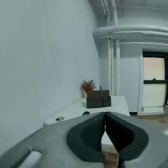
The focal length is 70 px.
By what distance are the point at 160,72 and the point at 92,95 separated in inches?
86.41

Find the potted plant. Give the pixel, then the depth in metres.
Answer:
[88, 85], 0.930 metres

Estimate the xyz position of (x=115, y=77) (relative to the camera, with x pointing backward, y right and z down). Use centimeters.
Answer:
(-141.7, 70.3, -14.2)

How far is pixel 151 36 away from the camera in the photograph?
758 millimetres

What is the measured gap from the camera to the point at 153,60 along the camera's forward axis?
3.895 ft

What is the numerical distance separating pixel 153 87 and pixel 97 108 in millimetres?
1929

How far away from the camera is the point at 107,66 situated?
160.8cm

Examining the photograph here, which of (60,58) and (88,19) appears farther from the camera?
(88,19)

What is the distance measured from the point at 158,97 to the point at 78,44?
2491mm

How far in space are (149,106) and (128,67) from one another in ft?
4.806

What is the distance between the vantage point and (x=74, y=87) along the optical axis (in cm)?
86.4

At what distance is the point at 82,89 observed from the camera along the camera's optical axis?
3.348ft

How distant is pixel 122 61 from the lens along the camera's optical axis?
140.2cm

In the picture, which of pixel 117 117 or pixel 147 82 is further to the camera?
pixel 147 82

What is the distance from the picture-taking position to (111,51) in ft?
4.360

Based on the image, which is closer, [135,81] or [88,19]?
[88,19]

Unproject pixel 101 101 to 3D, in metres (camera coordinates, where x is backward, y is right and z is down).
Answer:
(-0.642, 0.165, 0.179)

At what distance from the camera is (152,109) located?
4.031 feet
